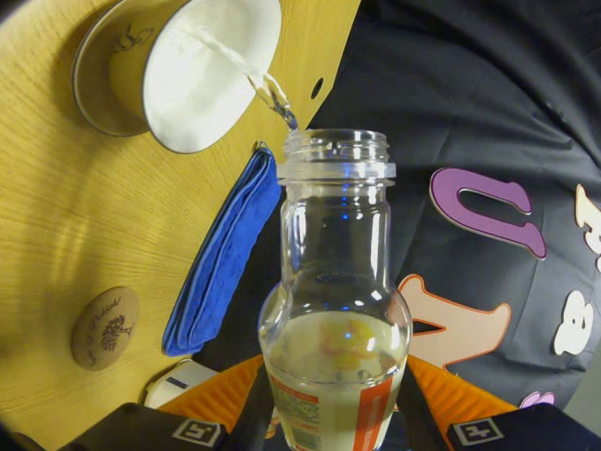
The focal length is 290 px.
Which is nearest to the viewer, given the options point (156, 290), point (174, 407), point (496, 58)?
point (174, 407)

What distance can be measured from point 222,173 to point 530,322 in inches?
32.09

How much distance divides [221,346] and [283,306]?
1.701ft

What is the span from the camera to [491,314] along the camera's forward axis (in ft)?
1.732

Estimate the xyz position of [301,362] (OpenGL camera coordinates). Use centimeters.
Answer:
(-0.1, -5.1, -8.4)

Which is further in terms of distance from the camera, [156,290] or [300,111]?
[300,111]

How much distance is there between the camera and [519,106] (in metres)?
0.599

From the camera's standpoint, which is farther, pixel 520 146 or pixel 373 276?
pixel 520 146

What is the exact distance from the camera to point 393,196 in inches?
24.16

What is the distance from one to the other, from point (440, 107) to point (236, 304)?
76.3 centimetres

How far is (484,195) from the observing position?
2.015ft

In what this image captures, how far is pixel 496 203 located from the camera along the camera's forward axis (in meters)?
0.606

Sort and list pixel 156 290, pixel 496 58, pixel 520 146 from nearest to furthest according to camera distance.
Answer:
pixel 156 290, pixel 496 58, pixel 520 146

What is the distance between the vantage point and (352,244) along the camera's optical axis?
0.089 metres

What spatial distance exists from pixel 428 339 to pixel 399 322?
546mm

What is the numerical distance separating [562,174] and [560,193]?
8.9 centimetres

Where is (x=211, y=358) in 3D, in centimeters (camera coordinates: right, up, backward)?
(-19.5, -31.0, -51.5)

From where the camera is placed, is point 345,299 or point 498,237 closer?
point 345,299

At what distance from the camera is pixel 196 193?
29.8 cm

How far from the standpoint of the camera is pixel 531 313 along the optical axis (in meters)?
0.535

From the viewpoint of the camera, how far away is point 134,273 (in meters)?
0.226

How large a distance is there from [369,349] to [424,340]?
551 millimetres

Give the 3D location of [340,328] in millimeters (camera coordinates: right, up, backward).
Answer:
(12, -37, -85)
